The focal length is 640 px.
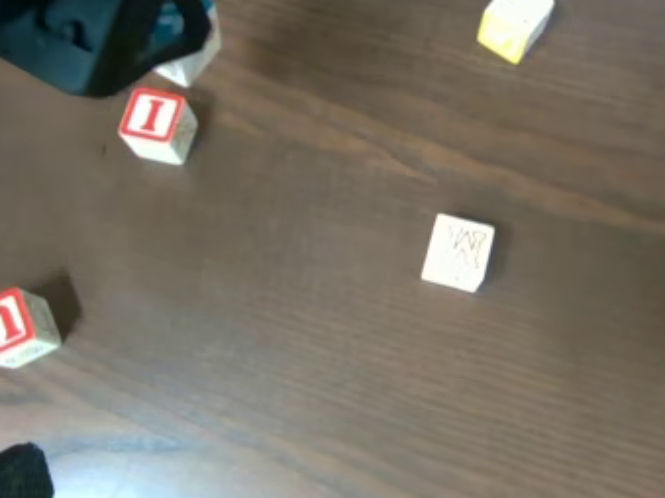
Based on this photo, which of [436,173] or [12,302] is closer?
[12,302]

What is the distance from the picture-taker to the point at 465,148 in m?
0.370

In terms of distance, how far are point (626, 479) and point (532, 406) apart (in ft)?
0.189

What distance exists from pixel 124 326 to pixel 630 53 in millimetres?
338

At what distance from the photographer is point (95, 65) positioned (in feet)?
0.629

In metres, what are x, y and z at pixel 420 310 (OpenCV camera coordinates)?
(0.048, 0.034, 0.345)

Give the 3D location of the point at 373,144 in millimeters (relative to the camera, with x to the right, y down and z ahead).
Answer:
(25, -61, 374)

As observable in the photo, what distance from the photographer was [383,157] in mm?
372

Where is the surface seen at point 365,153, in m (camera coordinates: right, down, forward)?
(0.020, -0.055, 0.373)

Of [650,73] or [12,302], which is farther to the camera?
[650,73]

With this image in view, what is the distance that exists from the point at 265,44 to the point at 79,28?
0.718 feet

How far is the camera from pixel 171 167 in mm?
379

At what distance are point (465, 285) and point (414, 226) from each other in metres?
0.049

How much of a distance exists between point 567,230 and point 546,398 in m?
0.094

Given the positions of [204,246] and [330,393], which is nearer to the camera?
[330,393]

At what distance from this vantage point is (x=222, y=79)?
39.3 centimetres

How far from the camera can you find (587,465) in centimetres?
31.7

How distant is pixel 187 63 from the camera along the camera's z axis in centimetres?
28.8

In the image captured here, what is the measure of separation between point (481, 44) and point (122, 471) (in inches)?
12.56

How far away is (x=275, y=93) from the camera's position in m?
0.388

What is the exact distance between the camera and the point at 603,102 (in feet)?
1.225
